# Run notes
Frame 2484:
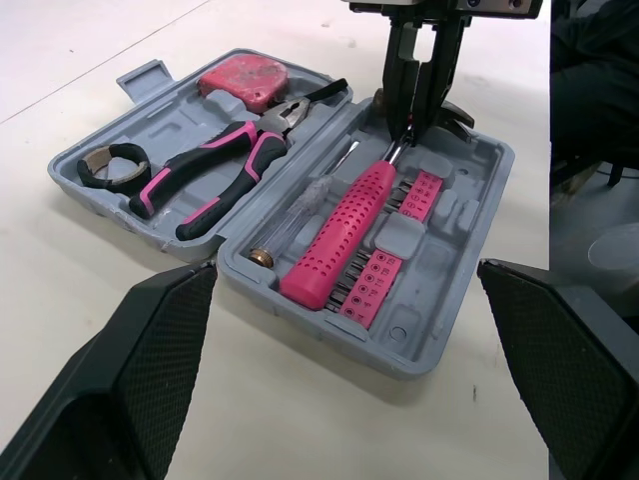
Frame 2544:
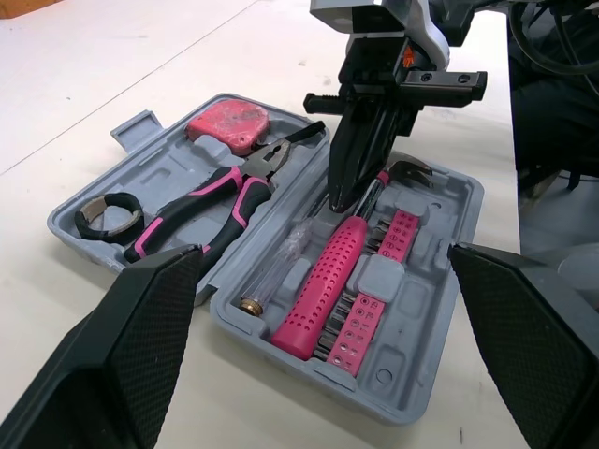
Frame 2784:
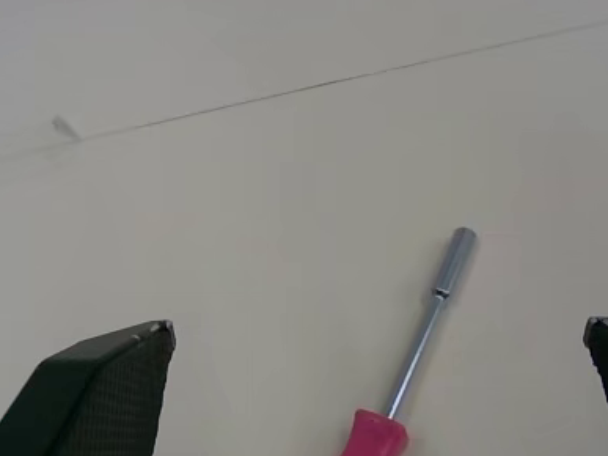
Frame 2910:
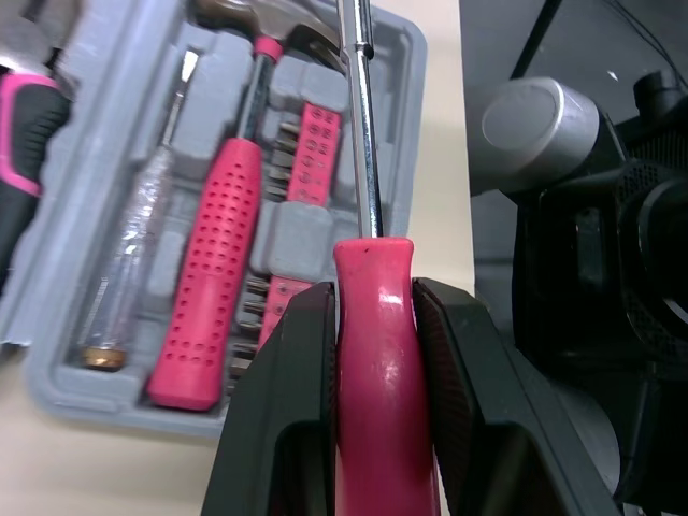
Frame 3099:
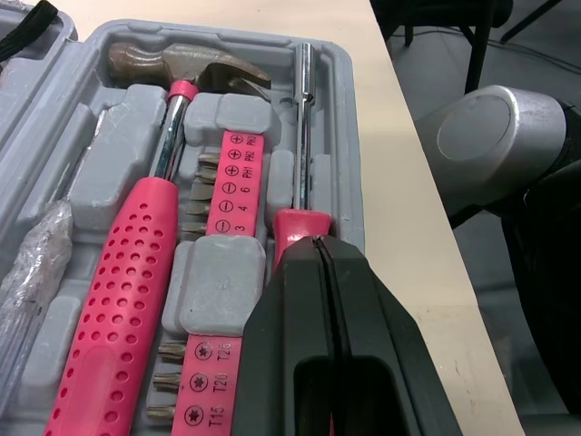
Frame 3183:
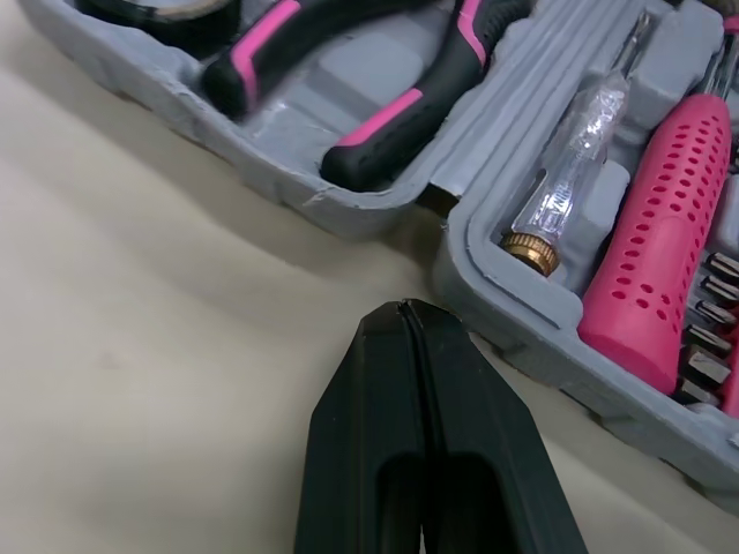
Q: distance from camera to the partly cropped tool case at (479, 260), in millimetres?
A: 94 mm
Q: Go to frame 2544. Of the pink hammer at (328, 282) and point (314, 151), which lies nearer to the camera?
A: the pink hammer at (328, 282)
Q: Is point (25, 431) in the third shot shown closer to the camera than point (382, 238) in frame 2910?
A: yes
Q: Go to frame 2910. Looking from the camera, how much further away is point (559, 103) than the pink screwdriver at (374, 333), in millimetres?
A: 224 mm
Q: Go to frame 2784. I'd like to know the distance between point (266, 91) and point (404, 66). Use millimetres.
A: 78 mm
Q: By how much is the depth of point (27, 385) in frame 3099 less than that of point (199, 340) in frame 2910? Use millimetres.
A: 58 mm
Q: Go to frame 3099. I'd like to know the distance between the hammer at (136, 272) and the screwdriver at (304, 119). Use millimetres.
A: 88 mm
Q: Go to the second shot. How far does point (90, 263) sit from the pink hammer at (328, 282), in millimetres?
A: 155 mm
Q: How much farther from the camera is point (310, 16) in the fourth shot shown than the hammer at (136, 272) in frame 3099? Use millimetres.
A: 92 mm
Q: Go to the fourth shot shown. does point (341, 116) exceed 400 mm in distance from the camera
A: no
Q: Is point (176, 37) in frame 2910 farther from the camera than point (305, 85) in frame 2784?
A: no
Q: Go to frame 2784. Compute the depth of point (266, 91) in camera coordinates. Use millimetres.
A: 354 mm
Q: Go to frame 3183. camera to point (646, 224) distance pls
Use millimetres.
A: 111 mm
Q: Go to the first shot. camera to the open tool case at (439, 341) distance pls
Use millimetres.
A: 177 mm
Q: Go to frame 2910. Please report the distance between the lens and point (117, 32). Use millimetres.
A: 175 mm
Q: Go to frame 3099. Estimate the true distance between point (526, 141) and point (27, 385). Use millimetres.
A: 295 mm
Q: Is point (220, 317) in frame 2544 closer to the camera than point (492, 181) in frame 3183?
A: no
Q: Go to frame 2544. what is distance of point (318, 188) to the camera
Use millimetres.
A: 272 mm
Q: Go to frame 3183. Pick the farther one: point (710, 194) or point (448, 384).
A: point (710, 194)
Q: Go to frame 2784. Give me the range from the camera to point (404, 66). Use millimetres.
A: 348 mm
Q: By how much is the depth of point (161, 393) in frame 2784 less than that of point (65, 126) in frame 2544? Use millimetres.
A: 245 mm
